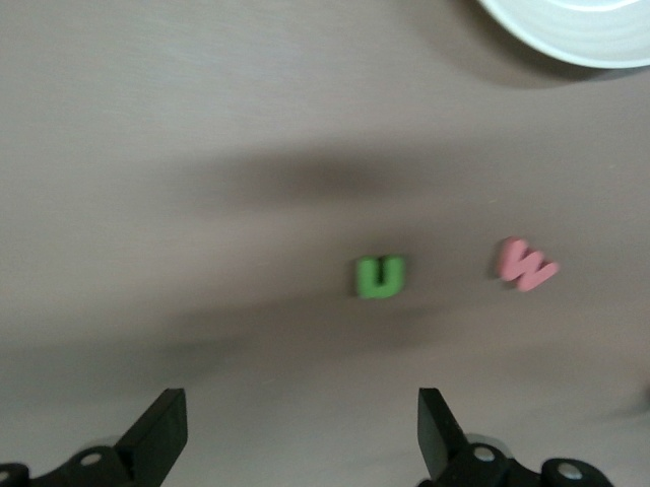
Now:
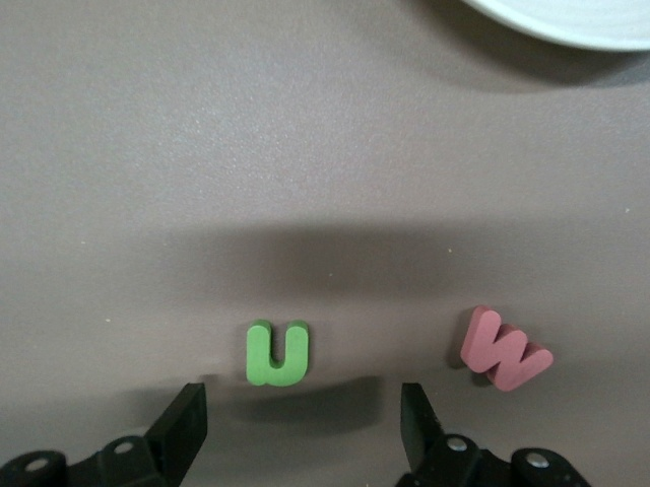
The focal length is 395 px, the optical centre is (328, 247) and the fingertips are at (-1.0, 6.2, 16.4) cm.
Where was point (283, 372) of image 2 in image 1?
[383, 289]
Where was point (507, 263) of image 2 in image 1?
[530, 207]
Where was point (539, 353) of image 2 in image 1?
[550, 264]
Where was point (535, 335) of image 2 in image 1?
[548, 253]
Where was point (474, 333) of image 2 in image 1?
[507, 255]
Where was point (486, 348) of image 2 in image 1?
[514, 265]
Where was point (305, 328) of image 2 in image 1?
[402, 259]
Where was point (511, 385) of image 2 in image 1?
[530, 286]
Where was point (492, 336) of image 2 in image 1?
[518, 256]
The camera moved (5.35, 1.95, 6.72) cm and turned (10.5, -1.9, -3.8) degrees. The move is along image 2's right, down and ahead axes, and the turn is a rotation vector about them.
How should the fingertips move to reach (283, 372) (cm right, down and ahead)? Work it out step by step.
Match in image 1: (383, 289)
Lens distortion: small
With the camera's turn undone = (383, 289) rotated by (-10.5, 1.9, 3.8) degrees = (393, 369)
Parallax in x = 393 - 283 = 110 px
Pixels from centre = 393 - 328 = 65 px
Depth = (focal length * move right - pixels from centre * move ahead) / parallax = (395 * 5.35 - 65 * 6.72) / 110 = (2113.25 - 436.8) / 110 = 1676.45 / 110 = 15.2 cm
Right of the camera = (x - centre x) * depth / focal length = (283 - 328) * 15.2 / 395 = -1.7 cm
Down from the camera = (y - centre y) * depth / focal length = (372 - 247) * 15.2 / 395 = 4.8 cm
Offset = (right, down, depth) - fingertips = (-1.7, 4.8, 15.2) - (-1.0, 6.2, 16.4) = (-0.7, -1.4, -1.2) cm
Between the fingers? maybe
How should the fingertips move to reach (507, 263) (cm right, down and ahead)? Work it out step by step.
Match in image 1: (530, 207)
Lens distortion: small
With the camera's turn undone = (530, 207) rotated by (-10.5, 1.9, 3.8) degrees = (547, 294)
Parallax in x = 547 - 507 = 40 px
Pixels from centre = 547 - 328 = 219 px
Depth = (focal length * move right - pixels from centre * move ahead) / parallax = (395 * 5.35 - 219 * 6.72) / 40 = (2113.25 - 1471.68) / 40 = 641.57 / 40 = 16.0 cm
Right of the camera = (x - centre x) * depth / focal length = (507 - 328) * 16.0 / 395 = 7.3 cm
Down from the camera = (y - centre y) * depth / focal length = (263 - 247) * 16.0 / 395 = 0.6 cm
Offset = (right, down, depth) - fingertips = (7.3, 0.6, 16.0) - (-1.0, 6.2, 16.4) = (8.3, -5.6, -0.4) cm
Between the fingers? no
